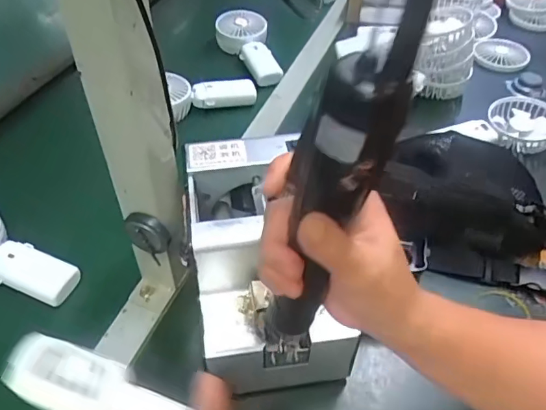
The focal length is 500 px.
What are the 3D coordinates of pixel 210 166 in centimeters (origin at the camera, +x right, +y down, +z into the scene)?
(-5.5, -3.4, 42.9)

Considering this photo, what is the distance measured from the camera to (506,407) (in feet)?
1.139

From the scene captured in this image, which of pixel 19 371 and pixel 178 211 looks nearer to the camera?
pixel 19 371

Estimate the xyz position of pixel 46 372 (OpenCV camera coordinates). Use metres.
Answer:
(-0.166, 0.122, 0.356)

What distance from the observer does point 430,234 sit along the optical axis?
0.535m

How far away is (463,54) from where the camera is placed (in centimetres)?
68.4

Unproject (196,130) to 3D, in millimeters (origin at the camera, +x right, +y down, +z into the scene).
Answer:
(-116, -112, 746)

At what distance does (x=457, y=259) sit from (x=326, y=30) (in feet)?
1.468

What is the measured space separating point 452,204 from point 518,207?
61mm

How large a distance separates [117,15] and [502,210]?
1.305 ft

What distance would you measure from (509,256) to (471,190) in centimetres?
9.2

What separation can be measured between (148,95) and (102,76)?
36 mm

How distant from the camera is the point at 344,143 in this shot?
0.221 meters

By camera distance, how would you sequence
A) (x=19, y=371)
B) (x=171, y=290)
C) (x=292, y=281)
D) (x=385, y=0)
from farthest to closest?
(x=385, y=0) > (x=171, y=290) > (x=19, y=371) > (x=292, y=281)

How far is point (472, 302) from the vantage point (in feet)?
1.698

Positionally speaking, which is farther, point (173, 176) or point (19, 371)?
point (173, 176)

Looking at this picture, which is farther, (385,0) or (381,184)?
(385,0)

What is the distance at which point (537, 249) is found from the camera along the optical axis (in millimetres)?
529

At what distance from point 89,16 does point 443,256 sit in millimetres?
409

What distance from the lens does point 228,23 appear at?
2.715 ft

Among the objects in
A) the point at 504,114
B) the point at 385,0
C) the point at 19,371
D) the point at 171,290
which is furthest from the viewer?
the point at 385,0

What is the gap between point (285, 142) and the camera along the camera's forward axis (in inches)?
17.58

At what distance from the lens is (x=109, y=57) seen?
1.069 ft
